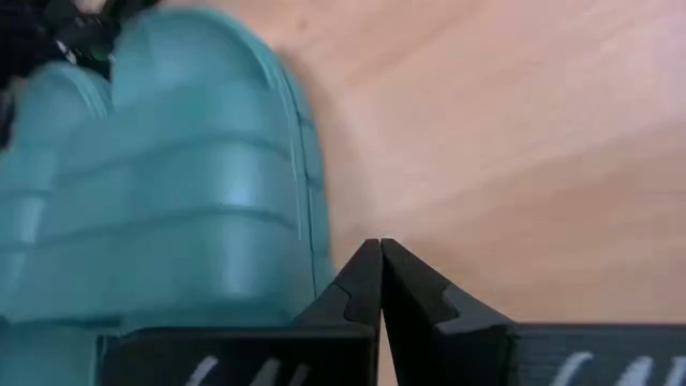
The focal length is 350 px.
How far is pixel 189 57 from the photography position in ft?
0.56

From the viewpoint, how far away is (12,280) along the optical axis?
0.17 metres

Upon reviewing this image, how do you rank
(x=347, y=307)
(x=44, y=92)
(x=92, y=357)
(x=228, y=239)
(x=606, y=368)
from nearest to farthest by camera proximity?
(x=606, y=368)
(x=347, y=307)
(x=228, y=239)
(x=92, y=357)
(x=44, y=92)

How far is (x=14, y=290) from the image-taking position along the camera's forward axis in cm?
17.2

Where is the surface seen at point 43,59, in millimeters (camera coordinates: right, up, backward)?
(-359, 158, -402)

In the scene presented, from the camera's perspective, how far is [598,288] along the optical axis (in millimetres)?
99

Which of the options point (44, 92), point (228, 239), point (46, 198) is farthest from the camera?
point (44, 92)

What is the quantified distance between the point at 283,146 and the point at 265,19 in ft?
0.84

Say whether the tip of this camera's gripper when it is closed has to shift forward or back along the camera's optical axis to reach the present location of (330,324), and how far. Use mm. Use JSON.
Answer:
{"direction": "back", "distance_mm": 52}

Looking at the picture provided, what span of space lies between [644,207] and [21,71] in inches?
21.79

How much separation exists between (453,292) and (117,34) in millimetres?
556

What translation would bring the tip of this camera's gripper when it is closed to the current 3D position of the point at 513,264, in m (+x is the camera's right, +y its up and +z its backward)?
(0.041, -0.004, 0.000)

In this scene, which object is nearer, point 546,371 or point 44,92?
point 546,371

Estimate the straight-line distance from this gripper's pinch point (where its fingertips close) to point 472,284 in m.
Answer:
0.03

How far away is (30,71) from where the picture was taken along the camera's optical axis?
1.285ft

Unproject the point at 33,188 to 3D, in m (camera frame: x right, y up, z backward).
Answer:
(-0.170, 0.003, -0.184)

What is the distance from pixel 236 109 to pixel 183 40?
5.9 centimetres

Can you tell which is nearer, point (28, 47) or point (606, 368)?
point (606, 368)

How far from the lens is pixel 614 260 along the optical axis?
0.322 ft

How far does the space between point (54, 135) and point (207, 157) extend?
0.12 meters

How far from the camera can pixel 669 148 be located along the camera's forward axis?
0.316ft

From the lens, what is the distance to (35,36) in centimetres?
39.0

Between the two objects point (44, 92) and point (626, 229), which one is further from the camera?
point (44, 92)

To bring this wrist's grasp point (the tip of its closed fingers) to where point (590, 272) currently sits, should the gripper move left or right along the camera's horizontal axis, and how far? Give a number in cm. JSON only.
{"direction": "right", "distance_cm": 5.9}

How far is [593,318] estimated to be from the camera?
9.9 cm

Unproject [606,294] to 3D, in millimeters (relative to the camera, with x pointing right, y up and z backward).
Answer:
(73, -28, -98)
